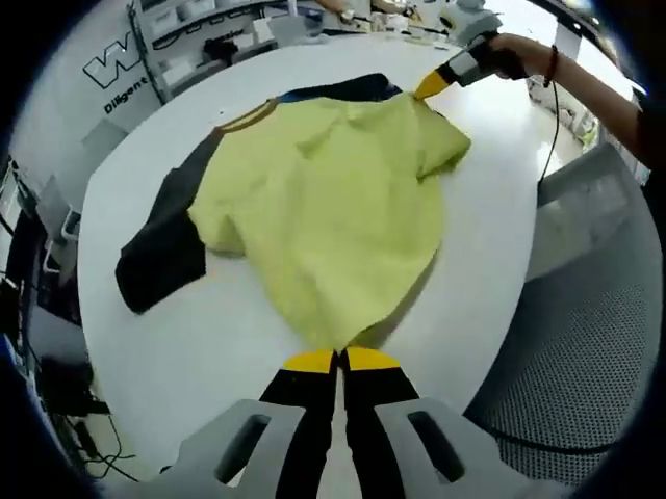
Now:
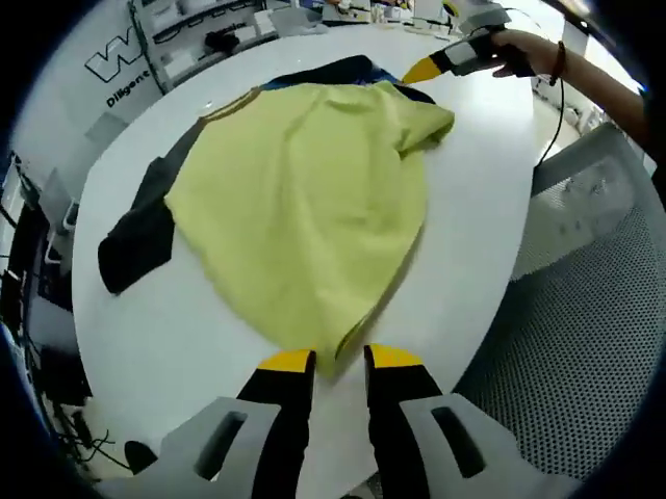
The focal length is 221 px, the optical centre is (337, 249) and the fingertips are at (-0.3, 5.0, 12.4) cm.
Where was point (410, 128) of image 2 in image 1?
[429, 150]
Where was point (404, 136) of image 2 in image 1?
[422, 160]
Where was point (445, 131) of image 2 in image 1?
[461, 156]
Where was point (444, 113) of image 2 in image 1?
[461, 138]
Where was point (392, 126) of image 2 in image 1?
[410, 147]
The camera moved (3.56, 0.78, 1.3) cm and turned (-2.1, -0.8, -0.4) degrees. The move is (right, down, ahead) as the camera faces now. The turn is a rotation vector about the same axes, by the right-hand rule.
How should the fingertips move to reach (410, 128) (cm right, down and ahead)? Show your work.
In image 1: (429, 150)
Lens distortion: too large to triangulate
Depth by eye ≈ 21.9 cm
Right of the camera ≈ 8.5 cm
Down from the camera ≈ -14.1 cm
From the fingertips = (right, down, depth) - fingertips = (8.5, -14.1, 21.9) - (-0.3, 5.0, 12.4) = (8.8, -19.1, 9.5) cm
Would the fingertips close on that exact spot? no
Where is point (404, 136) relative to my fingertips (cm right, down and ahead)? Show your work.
In image 1: (422, 160)
Lens distortion: too large to triangulate
Depth by eye ≈ 21.7 cm
Right of the camera ≈ 7.5 cm
Down from the camera ≈ -12.6 cm
From the fingertips = (right, down, depth) - fingertips = (7.5, -12.6, 21.7) - (-0.3, 5.0, 12.4) = (7.8, -17.6, 9.3) cm
Would the fingertips close on that exact spot? no
